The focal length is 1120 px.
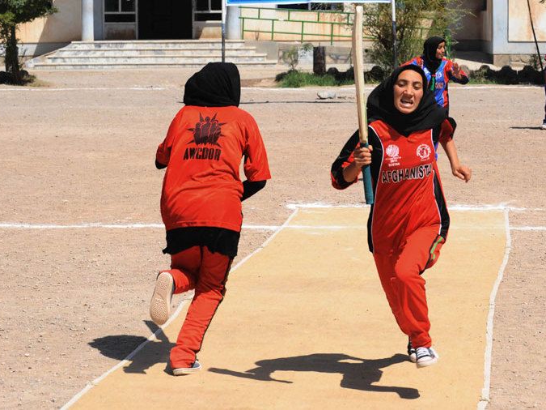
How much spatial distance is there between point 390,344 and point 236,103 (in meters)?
1.80

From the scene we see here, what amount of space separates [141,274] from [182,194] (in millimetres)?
3034

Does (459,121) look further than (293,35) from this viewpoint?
No

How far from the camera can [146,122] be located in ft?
66.5

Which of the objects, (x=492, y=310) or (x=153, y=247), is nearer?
(x=492, y=310)

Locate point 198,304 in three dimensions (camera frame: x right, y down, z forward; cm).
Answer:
(-43, 57, 644)

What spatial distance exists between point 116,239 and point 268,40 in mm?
28082

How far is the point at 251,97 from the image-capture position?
25.9 metres

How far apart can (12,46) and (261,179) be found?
24.9 metres

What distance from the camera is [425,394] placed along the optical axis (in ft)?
19.8

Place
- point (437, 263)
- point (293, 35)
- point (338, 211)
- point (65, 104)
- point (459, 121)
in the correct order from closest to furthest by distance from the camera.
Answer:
point (437, 263) < point (338, 211) < point (459, 121) < point (65, 104) < point (293, 35)

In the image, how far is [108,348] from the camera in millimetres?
7148

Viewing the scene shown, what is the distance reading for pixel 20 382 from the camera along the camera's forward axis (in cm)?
638

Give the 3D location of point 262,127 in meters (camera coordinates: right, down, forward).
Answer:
(-0.18, -1.35, 19.54)

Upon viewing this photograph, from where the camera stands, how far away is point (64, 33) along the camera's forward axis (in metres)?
39.2

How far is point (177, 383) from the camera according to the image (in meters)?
6.26

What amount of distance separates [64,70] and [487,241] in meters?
26.9

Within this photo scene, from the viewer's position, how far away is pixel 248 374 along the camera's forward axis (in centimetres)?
643

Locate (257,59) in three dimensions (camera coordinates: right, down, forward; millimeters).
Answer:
(-484, -4583, 35307)

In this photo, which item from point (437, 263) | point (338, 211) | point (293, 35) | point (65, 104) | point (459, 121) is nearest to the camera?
point (437, 263)

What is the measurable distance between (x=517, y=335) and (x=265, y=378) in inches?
72.9

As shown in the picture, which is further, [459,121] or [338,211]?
[459,121]

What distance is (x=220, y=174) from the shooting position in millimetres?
6421
